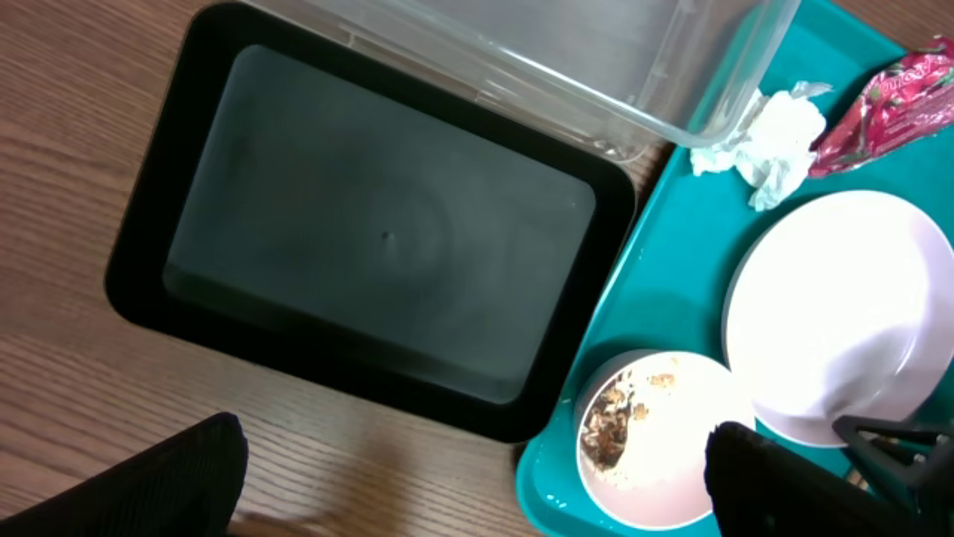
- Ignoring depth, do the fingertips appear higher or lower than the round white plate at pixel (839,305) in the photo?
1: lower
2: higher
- 1
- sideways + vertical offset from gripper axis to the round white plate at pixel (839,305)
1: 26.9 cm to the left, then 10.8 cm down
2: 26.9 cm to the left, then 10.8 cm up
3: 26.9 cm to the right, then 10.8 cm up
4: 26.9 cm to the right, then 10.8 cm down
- 4
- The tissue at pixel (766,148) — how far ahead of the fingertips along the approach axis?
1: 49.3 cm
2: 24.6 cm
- 2
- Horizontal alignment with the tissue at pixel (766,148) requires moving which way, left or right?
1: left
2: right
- 2
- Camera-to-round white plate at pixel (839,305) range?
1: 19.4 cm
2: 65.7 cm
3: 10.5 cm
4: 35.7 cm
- 4
